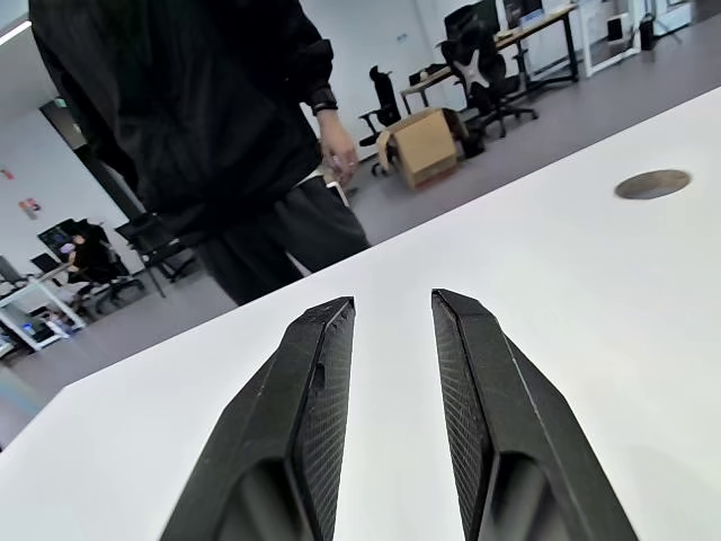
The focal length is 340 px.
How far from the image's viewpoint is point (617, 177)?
341 millimetres

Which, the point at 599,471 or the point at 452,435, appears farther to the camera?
the point at 452,435

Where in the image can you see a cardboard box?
(427, 147)

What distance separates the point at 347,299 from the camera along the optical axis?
9.7cm

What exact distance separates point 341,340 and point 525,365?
4.1cm

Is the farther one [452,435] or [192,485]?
[452,435]

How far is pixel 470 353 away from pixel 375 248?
0.458 metres

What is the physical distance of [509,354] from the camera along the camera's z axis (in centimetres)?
6.6

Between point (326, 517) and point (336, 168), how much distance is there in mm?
773

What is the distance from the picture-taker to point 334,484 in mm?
70

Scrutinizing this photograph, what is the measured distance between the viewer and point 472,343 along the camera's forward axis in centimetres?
6.8

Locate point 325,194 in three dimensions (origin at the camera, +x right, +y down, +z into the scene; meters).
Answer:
(-0.105, -0.224, 0.792)

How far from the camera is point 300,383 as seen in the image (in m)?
0.061

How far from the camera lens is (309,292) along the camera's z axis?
485 mm

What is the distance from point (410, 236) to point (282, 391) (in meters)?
0.430

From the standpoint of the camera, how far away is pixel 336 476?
0.072m

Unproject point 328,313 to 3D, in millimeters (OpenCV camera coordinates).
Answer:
(-10, 6, 82)
